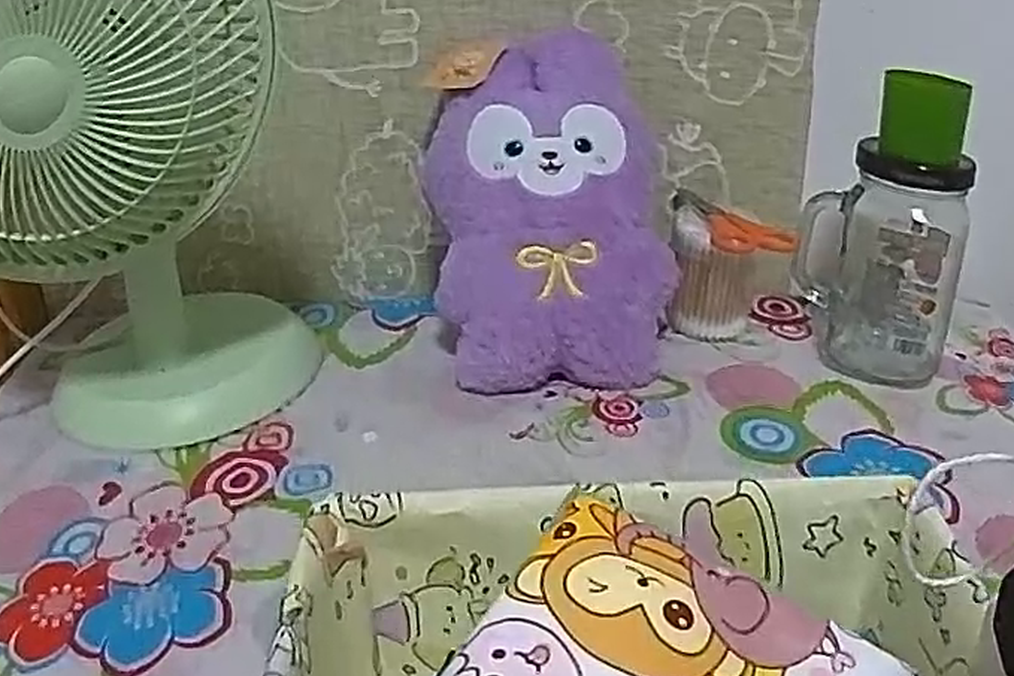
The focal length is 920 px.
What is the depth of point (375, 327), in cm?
59.1
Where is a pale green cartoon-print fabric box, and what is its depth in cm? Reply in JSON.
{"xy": [389, 585], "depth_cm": 28.4}
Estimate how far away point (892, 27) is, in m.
0.56
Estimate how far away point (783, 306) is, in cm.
62.9
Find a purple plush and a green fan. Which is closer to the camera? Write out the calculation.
Purple plush: at (538, 161), depth ~ 49.5 cm
Green fan: at (64, 33), depth ~ 30.8 cm
Comparison: 30.8 < 49.5
Closer: green fan
